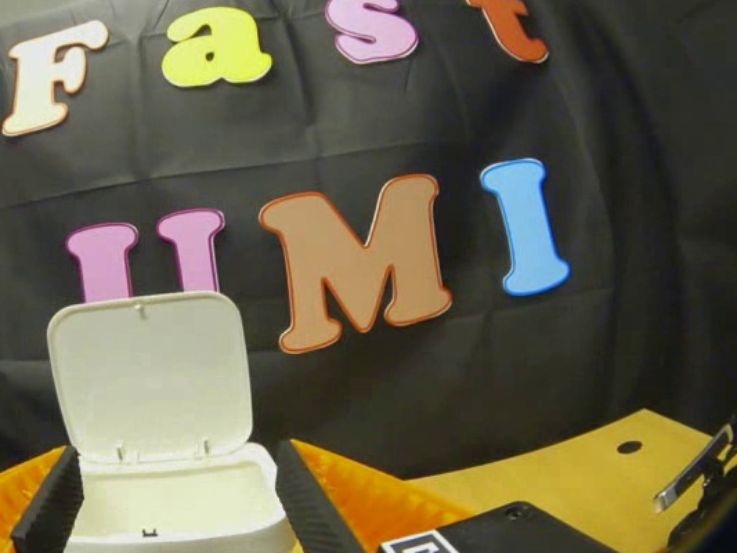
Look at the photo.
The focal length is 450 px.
What is the Euclidean distance between pixel 223,216 and pixel 7,448 in millimetres? Reply in plain English.
Somewhere around 723 mm.

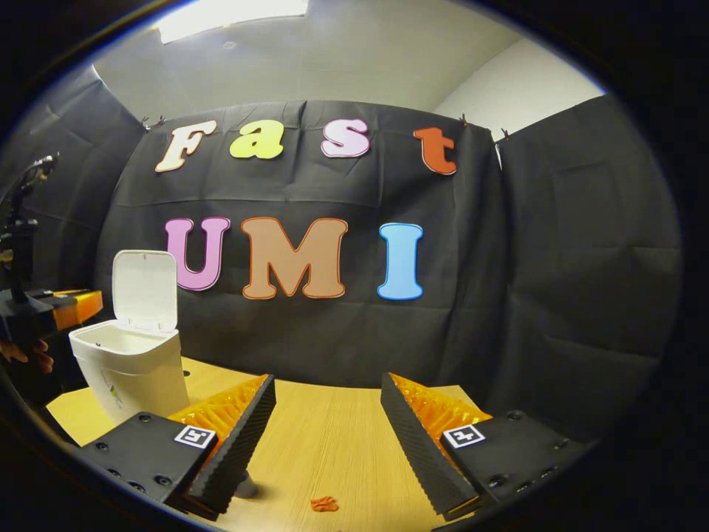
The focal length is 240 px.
What is the Euclidean distance between pixel 457,306 and the wooden tabletop at 331,436 in millimetres? Reply in plain English.
Somewhere around 627 mm.

